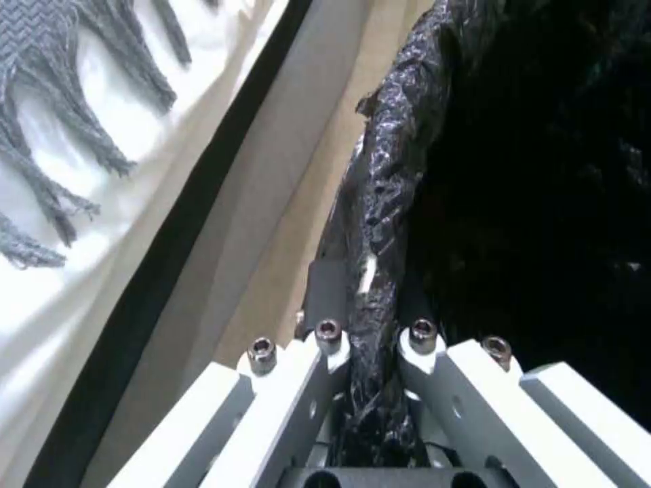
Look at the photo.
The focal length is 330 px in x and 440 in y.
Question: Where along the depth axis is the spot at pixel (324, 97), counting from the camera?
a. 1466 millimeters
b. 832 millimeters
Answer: b

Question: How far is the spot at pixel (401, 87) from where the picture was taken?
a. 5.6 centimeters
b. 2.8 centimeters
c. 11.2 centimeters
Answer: c

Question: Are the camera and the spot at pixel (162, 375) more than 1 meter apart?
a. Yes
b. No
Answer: b

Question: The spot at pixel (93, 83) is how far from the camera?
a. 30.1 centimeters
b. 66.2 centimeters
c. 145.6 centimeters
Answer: a

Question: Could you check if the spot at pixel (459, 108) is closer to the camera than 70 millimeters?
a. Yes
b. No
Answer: b

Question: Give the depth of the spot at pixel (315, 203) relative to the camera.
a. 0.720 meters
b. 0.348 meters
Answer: a

